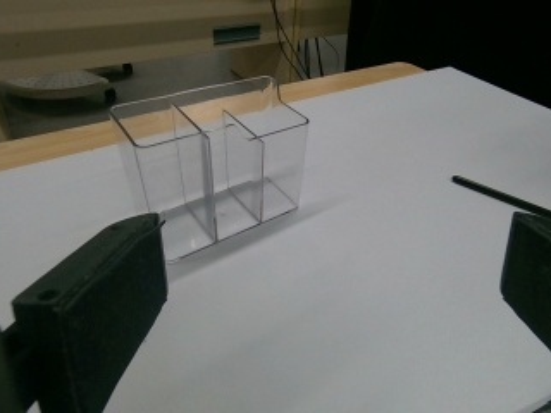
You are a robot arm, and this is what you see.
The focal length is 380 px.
dist the organiser near (210, 162) to the surface at (166, 133)?
a. 2 inches
b. 7 inches
c. 4 inches
-> a
In terms of distance to the camera, which is greater: the surface at (431, 172) or the surface at (271, 78)?
a. the surface at (271, 78)
b. the surface at (431, 172)
-> b
Is the surface at (415, 229) nearer to the point the photo was taken from than the surface at (166, 133)?
a. No
b. Yes
-> a
Estimate the distance that separates the surface at (431, 172) and the surface at (6, 240).
a. 15 inches
b. 9 inches
-> a
Checking: how far is the organiser near (210, 162) from my camera right now?
a. 6 inches
b. 10 inches
-> b
Tell me how far into the scene the surface at (408, 148) sits, measured from the camera.
a. 17 inches
b. 32 inches
-> a
Please tell me the depth of the surface at (112, 76) as seen from the camera.
a. 227 inches
b. 135 inches
c. 80 inches
-> c
